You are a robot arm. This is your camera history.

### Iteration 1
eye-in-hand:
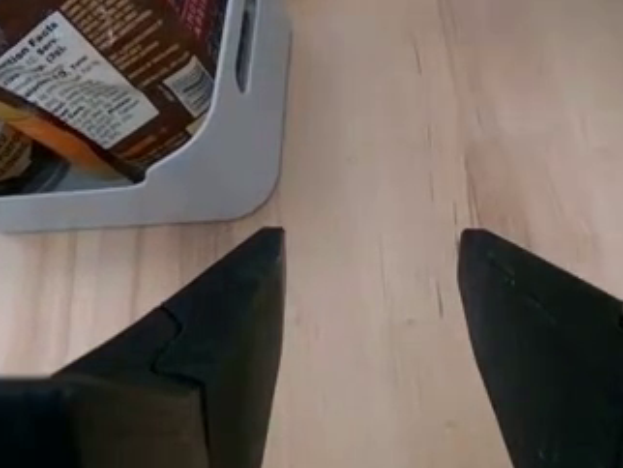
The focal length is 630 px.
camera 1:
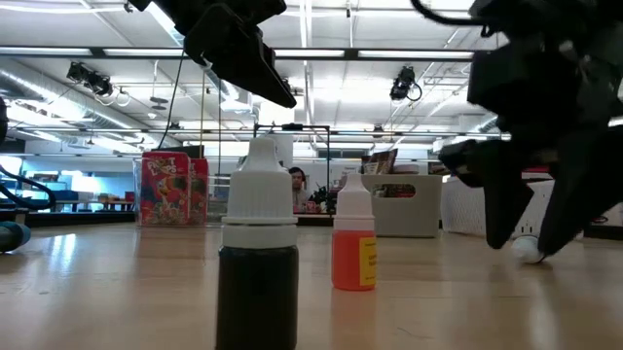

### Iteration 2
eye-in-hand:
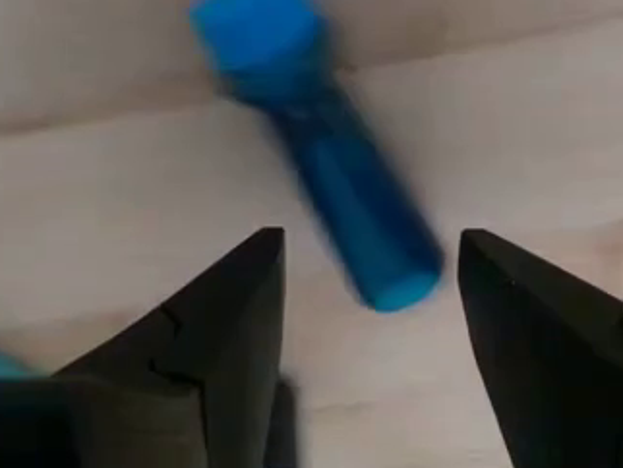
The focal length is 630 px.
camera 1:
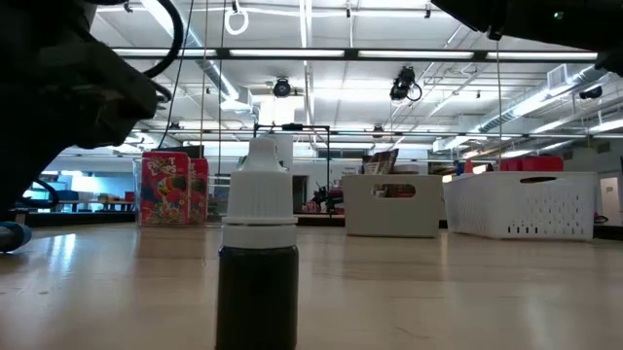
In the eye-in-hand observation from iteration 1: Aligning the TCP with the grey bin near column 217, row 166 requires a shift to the left.
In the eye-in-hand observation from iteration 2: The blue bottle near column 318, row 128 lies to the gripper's left.
